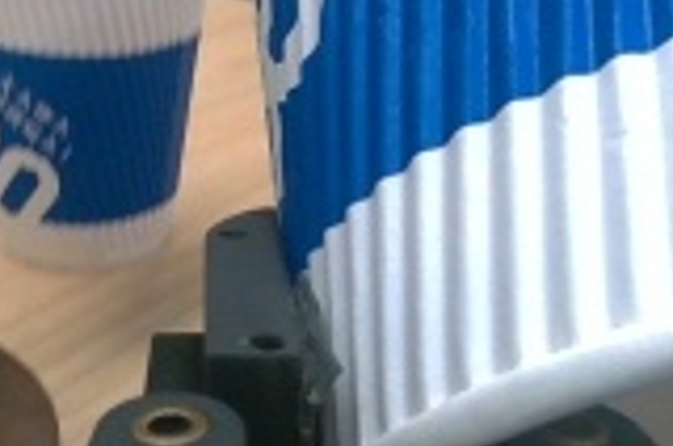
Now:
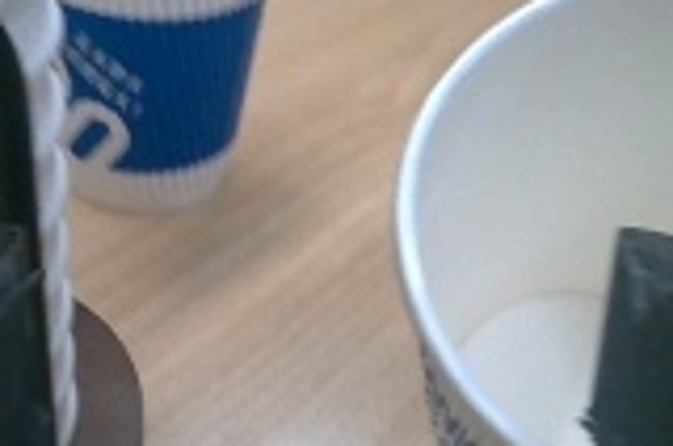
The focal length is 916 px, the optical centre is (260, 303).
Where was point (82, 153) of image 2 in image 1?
[11, 207]
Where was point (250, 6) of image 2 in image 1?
[179, 46]
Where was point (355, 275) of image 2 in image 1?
hidden
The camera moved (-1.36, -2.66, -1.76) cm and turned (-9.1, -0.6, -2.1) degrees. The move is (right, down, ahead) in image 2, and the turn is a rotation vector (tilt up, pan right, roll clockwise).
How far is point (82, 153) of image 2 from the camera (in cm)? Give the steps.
In image 1: (11, 207)
Lens distortion: small
Without the rotation = (11, 207) rotated by (9.1, 0.6, 2.1) degrees = (20, 47)
Parallax in y = 47 - 153 = -106 px
Pixels from centre = 47 - 303 = -256 px
Depth = (focal length * move down - pixels from centre * move ahead) / parallax = (916 * (-2.66) - (-256) * (-1.76)) / (-106) = (-2436.56 - 450.56) / (-106) = -2887.12 / (-106) = 27.2 cm
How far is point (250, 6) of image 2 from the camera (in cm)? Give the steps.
In image 1: (179, 46)
Lens distortion: small
Without the rotation = (179, 46) rotated by (9.1, 0.6, 2.1) degrees = (197, -122)
Parallax in y = -122 - 6 = -128 px
Pixels from centre = -122 - 303 = -425 px
Depth = (focal length * move down - pixels from centre * move ahead) / parallax = (916 * (-2.66) - (-425) * (-1.76)) / (-128) = (-2436.56 - 748) / (-128) = -3184.56 / (-128) = 24.9 cm
